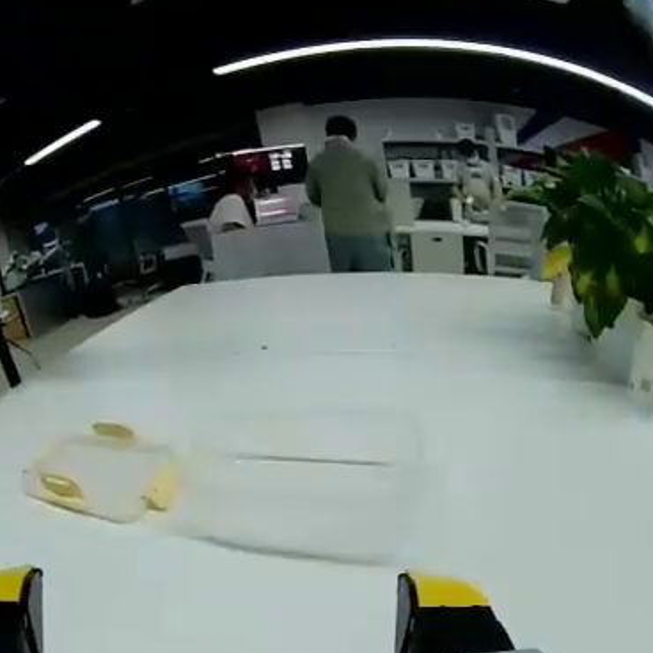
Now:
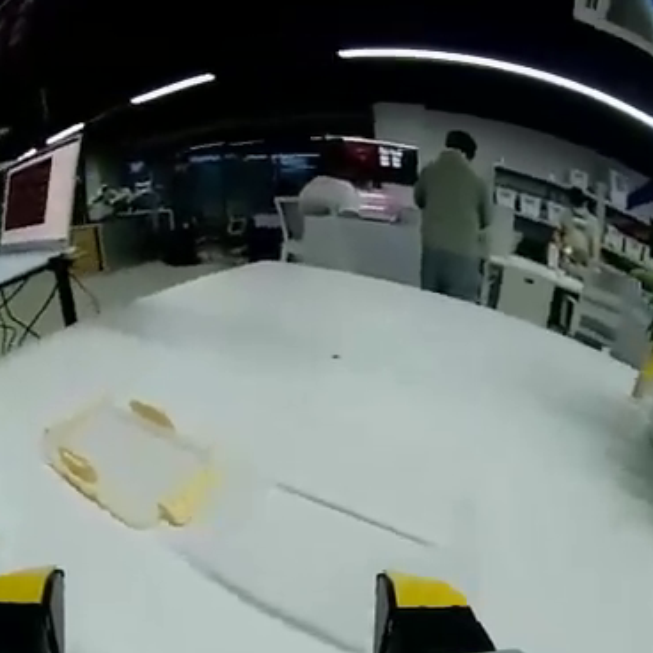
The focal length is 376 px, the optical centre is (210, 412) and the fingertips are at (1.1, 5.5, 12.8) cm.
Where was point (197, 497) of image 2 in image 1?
[169, 484]
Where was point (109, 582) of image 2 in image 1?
[106, 572]
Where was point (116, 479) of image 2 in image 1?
[98, 489]
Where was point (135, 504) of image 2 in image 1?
[120, 504]
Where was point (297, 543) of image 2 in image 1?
[270, 495]
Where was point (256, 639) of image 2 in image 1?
[260, 577]
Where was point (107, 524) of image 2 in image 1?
[98, 527]
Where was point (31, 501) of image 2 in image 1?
[25, 529]
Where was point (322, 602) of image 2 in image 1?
[311, 531]
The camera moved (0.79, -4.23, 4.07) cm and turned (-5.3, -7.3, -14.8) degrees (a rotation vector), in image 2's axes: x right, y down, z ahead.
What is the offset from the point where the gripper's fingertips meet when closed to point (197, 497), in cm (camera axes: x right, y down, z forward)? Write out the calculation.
Same point in image 1: (169, 484)
Lens distortion: small
Corrected for the turn = (169, 484) rotated by (5.3, 7.3, 14.8) degrees = (205, 442)
Shift in y = 442 - 497 = -55 px
Pixels from centre = 442 - 412 = 30 px
Depth = (focal length * move down - pixels from centre * move ahead) / shift = (376 * (-4.23) - 30 * 4.07) / (-55) = (-1590.48 - 122.1) / (-55) = -1712.58 / (-55) = 31.1 cm
Right of the camera ~ -1.1 cm
Down from the camera ~ 7.2 cm
Offset = (right, down, depth) - fingertips = (-1.1, 7.2, 31.1) - (1.1, 5.5, 12.8) = (-2.2, 1.7, 18.3) cm
Is that point where the fingertips would close? no
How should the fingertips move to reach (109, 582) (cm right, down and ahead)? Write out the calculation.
Same point in image 1: (106, 572)
Lens distortion: too large to triangulate
Estimated depth ~ 24.2 cm
Right of the camera ~ -7.3 cm
Down from the camera ~ 12.2 cm
Offset = (right, down, depth) - fingertips = (-7.3, 12.2, 24.2) - (1.1, 5.5, 12.8) = (-8.4, 6.7, 11.4) cm
Is that point where the fingertips would close? no
